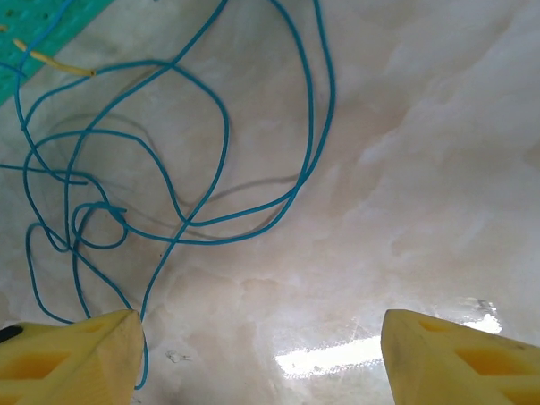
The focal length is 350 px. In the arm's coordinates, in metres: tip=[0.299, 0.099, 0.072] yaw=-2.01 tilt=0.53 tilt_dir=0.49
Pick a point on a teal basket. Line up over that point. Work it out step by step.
Teal basket: pixel (14, 6)
Going straight down, the gripper lands at: (324, 256)
Offset right in the image ≈ -0.108 m
Offset up in the image ≈ 0.101 m
Image right, in the arm's axes = (cos(yaw), sin(yaw)) = (cos(-2.01), sin(-2.01)) = (-0.425, -0.905)
Image up, in the arm's axes = (-sin(yaw), cos(yaw)) = (0.905, -0.425)
Move = offset right × image right + offset up × image up = -0.108 × (-0.425, -0.905) + 0.101 × (0.905, -0.425) = (0.137, 0.055) m
New position = tip + move = (0.299, 0.099) + (0.137, 0.055) = (0.436, 0.154) m
Distance to move = √(0.137² + 0.055²) = 0.148 m
Already lined up (within 0.02 m)? 0.148 ≥ 0.02, so no
